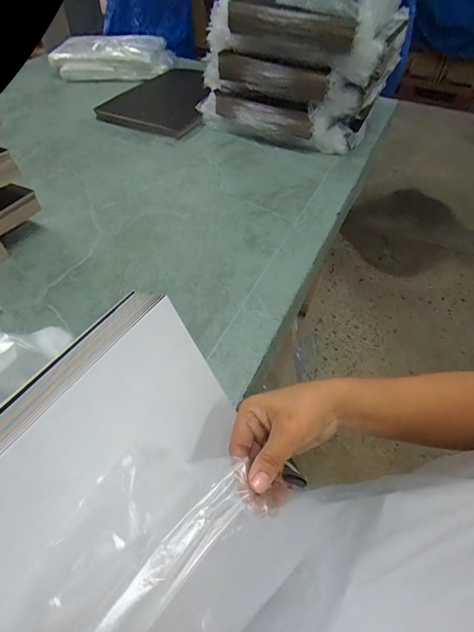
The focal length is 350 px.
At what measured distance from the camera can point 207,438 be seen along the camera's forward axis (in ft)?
1.03

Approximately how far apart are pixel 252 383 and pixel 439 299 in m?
1.68

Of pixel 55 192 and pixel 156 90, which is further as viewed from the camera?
pixel 156 90

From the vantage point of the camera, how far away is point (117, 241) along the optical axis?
601mm

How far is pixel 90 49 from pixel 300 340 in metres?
1.13

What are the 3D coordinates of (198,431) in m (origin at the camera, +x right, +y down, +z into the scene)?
(-0.035, 0.104, 0.314)

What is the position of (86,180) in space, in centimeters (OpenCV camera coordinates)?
(-31.8, -28.6, 73.4)

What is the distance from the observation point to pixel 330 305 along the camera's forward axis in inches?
63.82

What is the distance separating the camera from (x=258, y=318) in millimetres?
496

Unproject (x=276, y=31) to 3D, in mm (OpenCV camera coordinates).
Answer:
(76, -543, 666)

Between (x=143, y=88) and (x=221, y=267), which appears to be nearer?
(x=221, y=267)

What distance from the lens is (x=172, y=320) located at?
0.980ft

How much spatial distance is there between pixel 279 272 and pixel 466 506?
389mm

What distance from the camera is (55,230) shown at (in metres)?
0.62

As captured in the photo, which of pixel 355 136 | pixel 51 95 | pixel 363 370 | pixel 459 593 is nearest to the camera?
pixel 459 593

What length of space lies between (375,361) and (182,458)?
53.29 inches

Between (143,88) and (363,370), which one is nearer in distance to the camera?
(143,88)

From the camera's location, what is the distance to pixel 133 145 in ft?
2.74

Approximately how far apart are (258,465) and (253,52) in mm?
800

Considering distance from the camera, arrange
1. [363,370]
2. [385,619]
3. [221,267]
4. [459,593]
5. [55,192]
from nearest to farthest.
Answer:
[459,593], [385,619], [221,267], [55,192], [363,370]

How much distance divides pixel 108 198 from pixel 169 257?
22.8 cm

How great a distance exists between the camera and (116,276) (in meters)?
0.55

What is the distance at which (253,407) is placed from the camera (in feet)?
0.97
